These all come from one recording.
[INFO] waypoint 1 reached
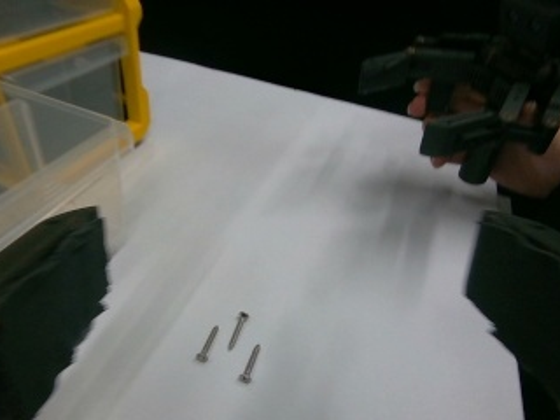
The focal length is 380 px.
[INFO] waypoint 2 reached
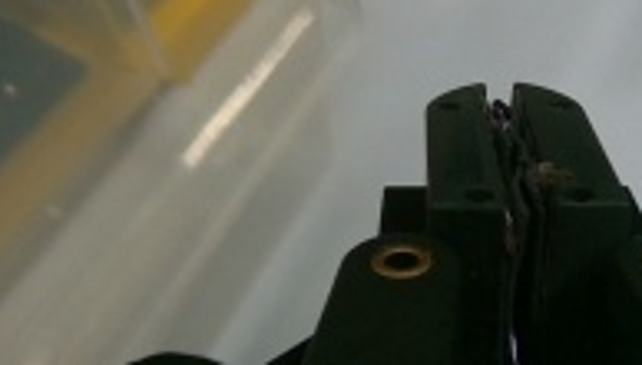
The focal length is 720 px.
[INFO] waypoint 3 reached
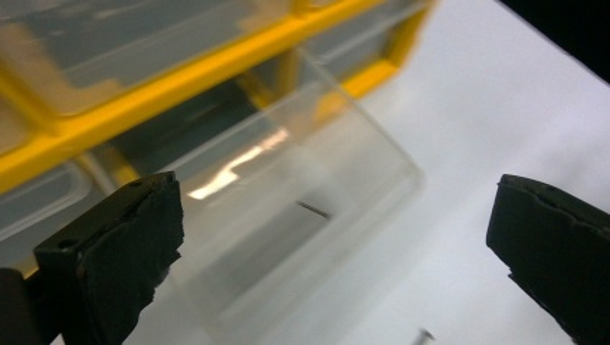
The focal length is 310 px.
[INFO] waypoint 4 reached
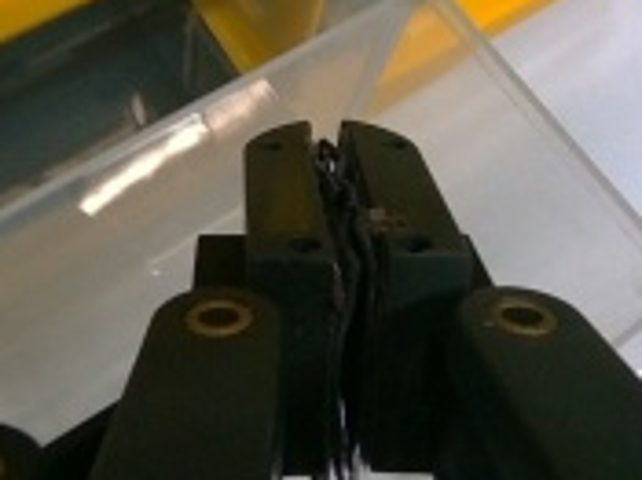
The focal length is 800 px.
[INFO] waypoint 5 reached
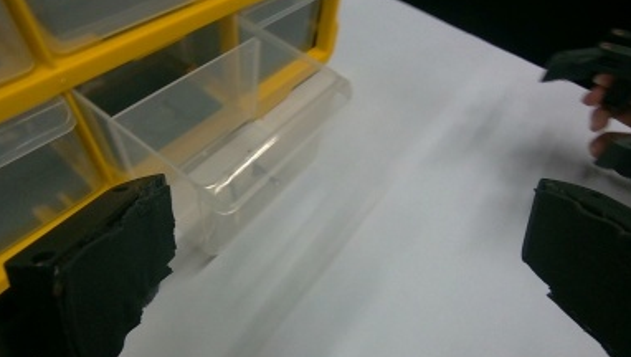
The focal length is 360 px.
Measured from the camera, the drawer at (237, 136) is 31.5 centimetres away.
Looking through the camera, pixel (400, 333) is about 24.0 centimetres away.
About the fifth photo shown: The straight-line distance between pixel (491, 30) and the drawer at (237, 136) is 46.3 centimetres.
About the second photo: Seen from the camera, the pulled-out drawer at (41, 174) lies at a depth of 23.2 centimetres.
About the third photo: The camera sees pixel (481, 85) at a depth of 32.4 centimetres.
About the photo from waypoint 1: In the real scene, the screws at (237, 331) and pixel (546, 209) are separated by 27.5 centimetres, point to point.
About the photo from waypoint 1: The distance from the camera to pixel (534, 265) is 7.7 centimetres.
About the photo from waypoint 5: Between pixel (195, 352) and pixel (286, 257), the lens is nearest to pixel (195, 352).
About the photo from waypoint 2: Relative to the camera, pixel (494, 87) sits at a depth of 26.7 centimetres.
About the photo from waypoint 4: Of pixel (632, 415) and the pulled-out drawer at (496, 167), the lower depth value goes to pixel (632, 415).
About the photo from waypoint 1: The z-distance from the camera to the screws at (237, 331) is 23.0 centimetres.
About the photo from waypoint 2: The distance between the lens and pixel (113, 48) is 22.8 centimetres.
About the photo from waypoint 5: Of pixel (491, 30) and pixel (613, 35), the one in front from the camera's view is pixel (613, 35).
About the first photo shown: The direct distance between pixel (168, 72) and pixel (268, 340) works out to 40.9 centimetres.
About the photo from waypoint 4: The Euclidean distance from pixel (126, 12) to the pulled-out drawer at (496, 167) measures 12.1 centimetres.
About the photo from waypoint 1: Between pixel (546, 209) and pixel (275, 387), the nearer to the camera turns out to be pixel (275, 387).
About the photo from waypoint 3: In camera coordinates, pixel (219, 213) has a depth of 23.3 centimetres.
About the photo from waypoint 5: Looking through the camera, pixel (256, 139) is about 31.7 centimetres away.
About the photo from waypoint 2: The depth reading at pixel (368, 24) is 28.8 centimetres.
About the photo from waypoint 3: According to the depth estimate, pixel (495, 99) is 31.9 centimetres from the camera.
